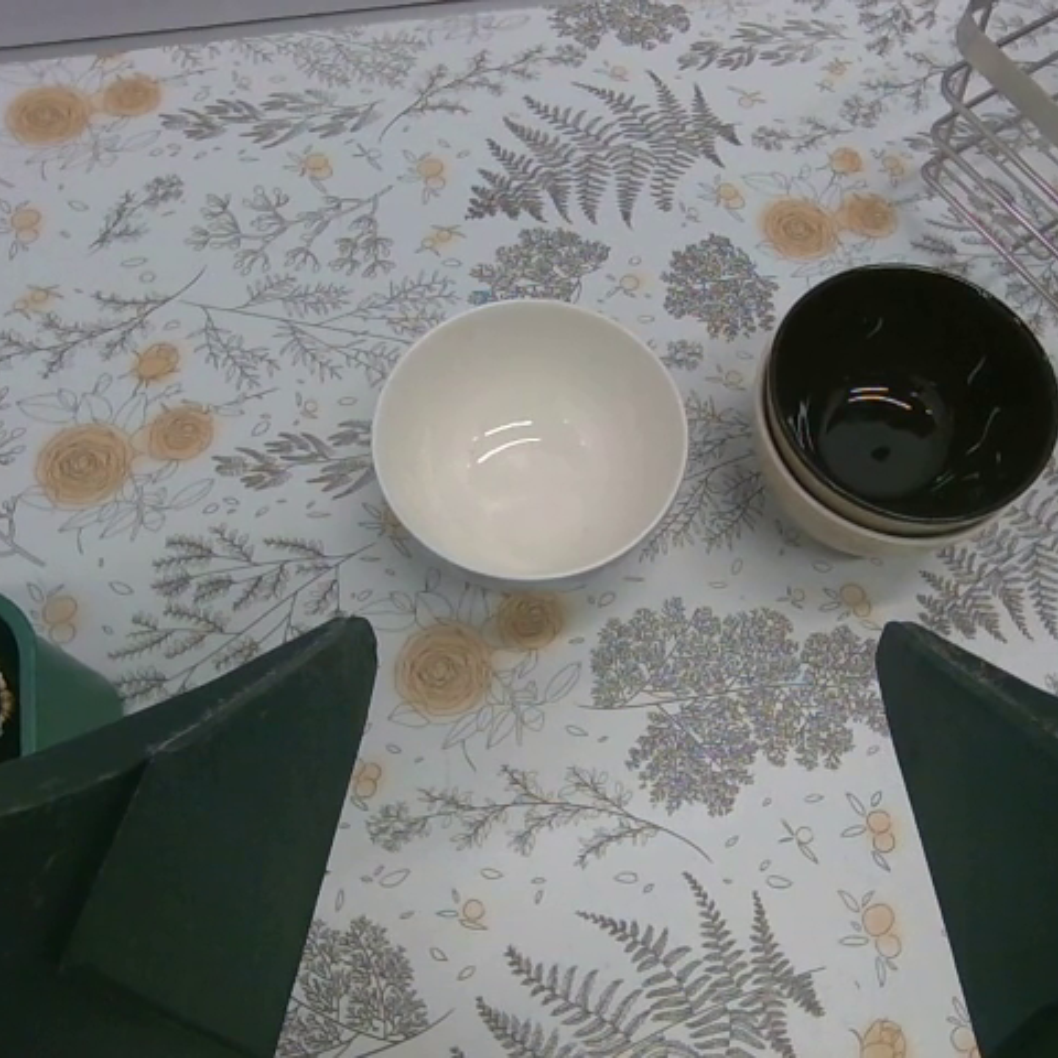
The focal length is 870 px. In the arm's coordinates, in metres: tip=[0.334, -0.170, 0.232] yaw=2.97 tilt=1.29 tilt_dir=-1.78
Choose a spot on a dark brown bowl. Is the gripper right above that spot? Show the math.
Dark brown bowl: at (911, 408)
Where the gripper would land: (565, 794)
Error right in the image ≈ 0.140 m
Error up in the image ≈ 0.156 m
Image right, in the arm's axes = (cos(yaw), sin(yaw)) = (cos(2.97), sin(2.97)) = (-0.985, 0.171)
Image up, in the arm's axes = (-sin(yaw), cos(yaw)) = (-0.171, -0.985)
Move = error right × image right + error up × image up = 0.140 × (-0.985, 0.171) + 0.156 × (-0.171, -0.985) = (-0.165, -0.130) m
New position = tip + move = (0.334, -0.170) + (-0.165, -0.130) = (0.169, -0.300) m
Distance to move = √((-0.165)² + (-0.130)²) = 0.210 m
Lined up (within 0.02 m)? 0.210 ≥ 0.02, so no
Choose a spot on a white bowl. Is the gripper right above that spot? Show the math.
White bowl: at (530, 437)
Where the gripper would land: (565, 794)
Error right in the image ≈ -0.022 m
Error up in the image ≈ 0.143 m
Image right, in the arm's axes = (cos(yaw), sin(yaw)) = (cos(2.97), sin(2.97)) = (-0.985, 0.171)
Image up, in the arm's axes = (-sin(yaw), cos(yaw)) = (-0.171, -0.985)
Move = error right × image right + error up × image up = -0.022 × (-0.985, 0.171) + 0.143 × (-0.171, -0.985) = (-0.003, -0.145) m
New position = tip + move = (0.334, -0.170) + (-0.003, -0.145) = (0.331, -0.315) m
Distance to move = √((-0.003)² + (-0.145)²) = 0.145 m
Lined up (within 0.02 m)? 0.145 ≥ 0.02, so no
